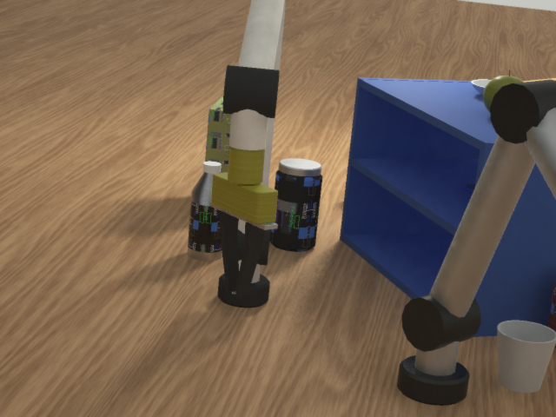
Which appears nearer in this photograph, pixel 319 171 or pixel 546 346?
pixel 546 346

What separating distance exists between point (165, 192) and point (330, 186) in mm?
372

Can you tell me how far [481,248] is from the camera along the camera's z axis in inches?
62.19

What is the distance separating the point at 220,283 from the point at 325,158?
39.76 inches

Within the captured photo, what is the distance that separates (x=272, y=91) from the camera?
1.56 m

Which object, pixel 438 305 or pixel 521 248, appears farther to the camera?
pixel 521 248

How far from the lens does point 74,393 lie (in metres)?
1.59

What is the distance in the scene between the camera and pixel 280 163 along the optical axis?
2201 mm

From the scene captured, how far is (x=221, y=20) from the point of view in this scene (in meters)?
4.94

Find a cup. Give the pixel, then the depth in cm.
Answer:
(524,354), 169.4 cm

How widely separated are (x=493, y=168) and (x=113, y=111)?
1781 millimetres

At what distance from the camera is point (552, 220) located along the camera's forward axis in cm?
188.8

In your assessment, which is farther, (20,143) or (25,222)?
(20,143)

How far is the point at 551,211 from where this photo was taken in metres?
1.88

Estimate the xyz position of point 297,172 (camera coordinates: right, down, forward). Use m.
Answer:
(0.034, -0.062, 2.177)

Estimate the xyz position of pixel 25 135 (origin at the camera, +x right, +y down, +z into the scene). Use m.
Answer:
(-0.569, -0.165, 2.854)

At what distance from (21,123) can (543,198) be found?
1481mm

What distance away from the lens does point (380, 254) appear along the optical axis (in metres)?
2.20
